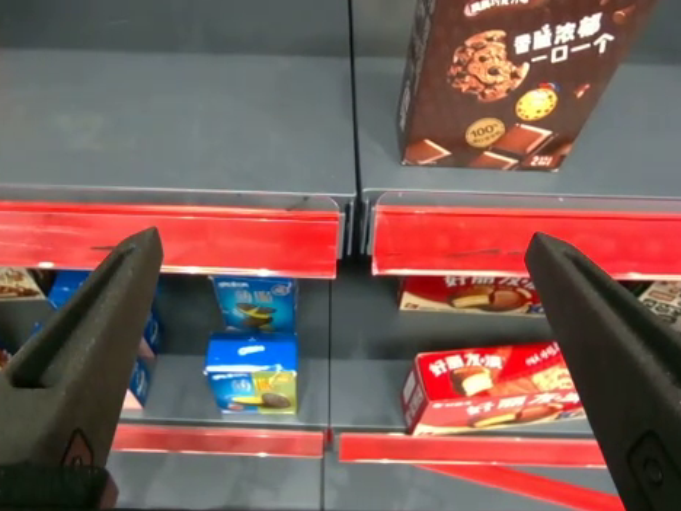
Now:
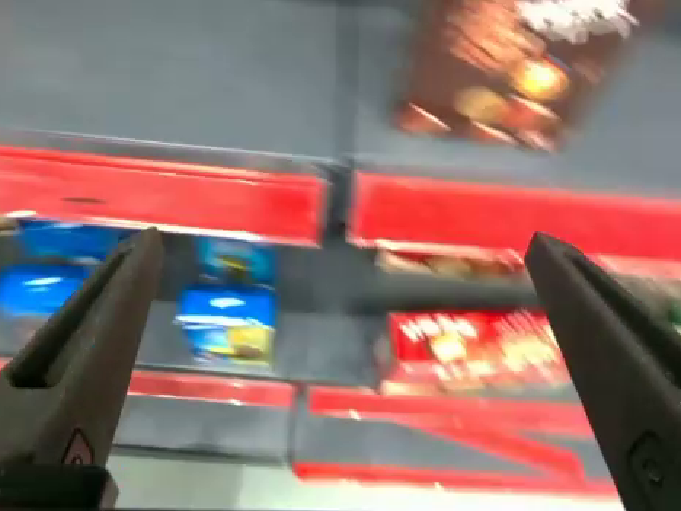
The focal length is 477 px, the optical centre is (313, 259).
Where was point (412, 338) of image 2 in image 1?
[438, 374]
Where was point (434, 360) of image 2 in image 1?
[463, 396]
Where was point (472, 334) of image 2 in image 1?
[497, 365]
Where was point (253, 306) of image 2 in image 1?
[277, 352]
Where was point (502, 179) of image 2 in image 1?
[509, 199]
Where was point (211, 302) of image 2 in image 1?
[236, 350]
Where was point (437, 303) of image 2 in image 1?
[461, 342]
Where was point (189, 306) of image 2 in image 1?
[214, 356]
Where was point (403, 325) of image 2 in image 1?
[429, 362]
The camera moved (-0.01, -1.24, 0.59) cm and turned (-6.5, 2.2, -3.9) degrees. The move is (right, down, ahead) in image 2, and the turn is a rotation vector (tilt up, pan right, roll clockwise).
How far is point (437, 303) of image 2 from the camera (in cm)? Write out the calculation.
In image 1: (461, 342)
Lens distortion: small
Corrected for the turn = (461, 342) rotated by (6.5, -2.2, 3.9) degrees = (435, 296)
Parallax in y = 296 - 303 = -7 px, too small to triangulate
Depth by eye ≈ 67.8 cm
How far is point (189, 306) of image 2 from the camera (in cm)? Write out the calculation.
In image 1: (214, 356)
Lens distortion: small
Corrected for the turn = (214, 356) rotated by (6.5, -2.2, 3.9) degrees = (192, 294)
Parallax in y = 294 - 306 = -12 px
Pixels from centre = 294 - 259 = 35 px
Depth = (focal length · move down - pixels from centre · move ahead) / parallax = (477 · (-1.24) - 35 · 0.59) / (-12) = (-591.48 - 20.65) / (-12) = -612.13 / (-12) = 51.0 cm
